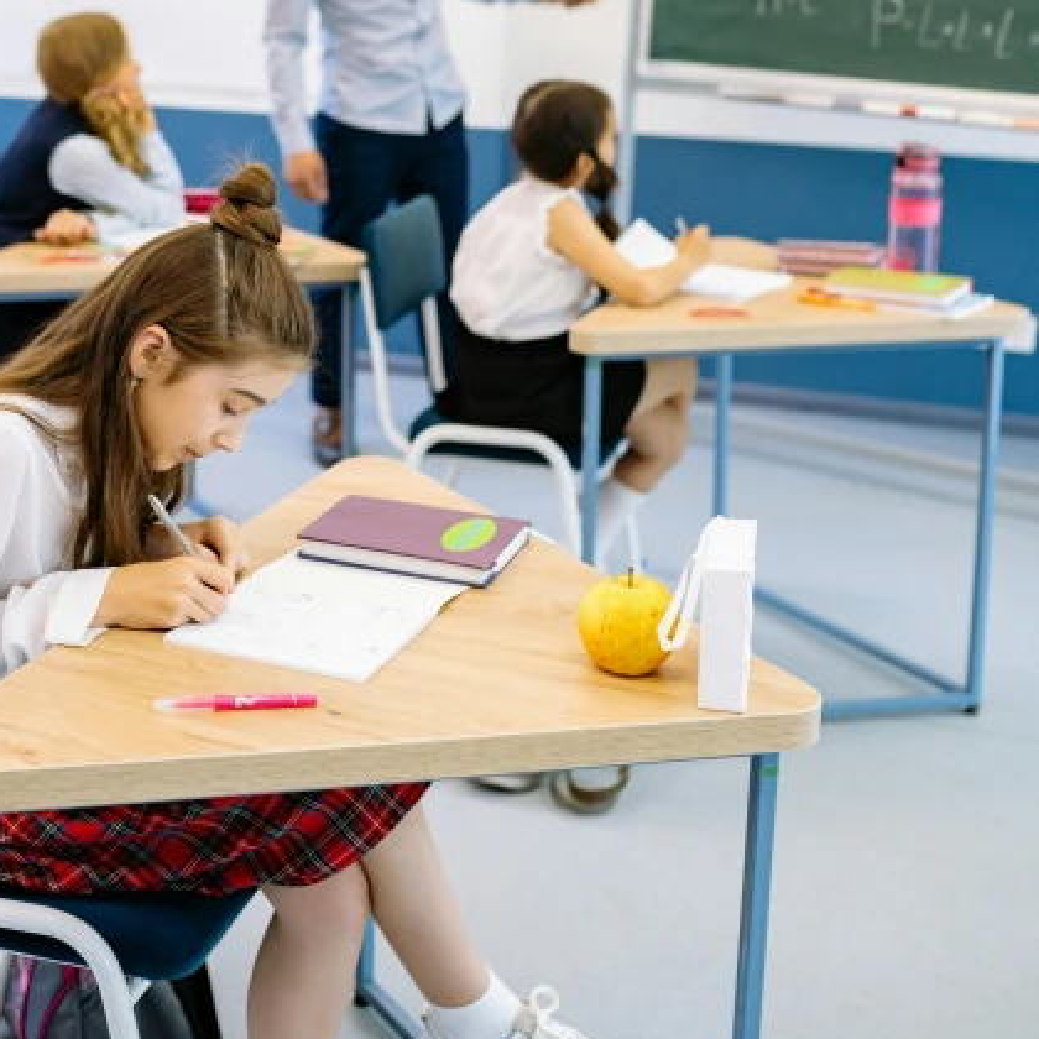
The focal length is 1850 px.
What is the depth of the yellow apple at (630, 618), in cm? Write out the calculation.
Edge pixels: (629, 571), (629, 678)
Actual size parallel to the image plane ≈ 9.1 cm
Size in pixels = 678 - 571 = 107 px
Depth = focal length * actual size / size in pixels = 1850 * 9.1 / 107 = 157.3 cm
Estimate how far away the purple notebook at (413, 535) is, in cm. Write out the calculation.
Edge pixels: (309, 523), (515, 555)
Actual size parallel to the image plane ≈ 21.2 cm
Size in pixels = sqrt((515 - 309)^2 + (555 - 523)^2) = 208 px
Depth = focal length * actual size / size in pixels = 1850 * 21.2 / 208 = 188.6 cm
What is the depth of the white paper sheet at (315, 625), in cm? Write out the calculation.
Edge pixels: (168, 640), (462, 591)
Actual size parallel to the image plane ≈ 27.4 cm
Size in pixels = sqrt((462 - 168)^2 + (640 - 591)^2) = 298 px
Depth = focal length * actual size / size in pixels = 1850 * 27.4 / 298 = 170.1 cm
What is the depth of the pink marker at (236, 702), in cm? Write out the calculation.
Edge pixels: (154, 706), (317, 701)
Actual size parallel to the image plane ≈ 13.3 cm
Size in pixels = sqrt((317 - 154)^2 + (706 - 701)^2) = 163 px
Depth = focal length * actual size / size in pixels = 1850 * 13.3 / 163 = 151.0 cm
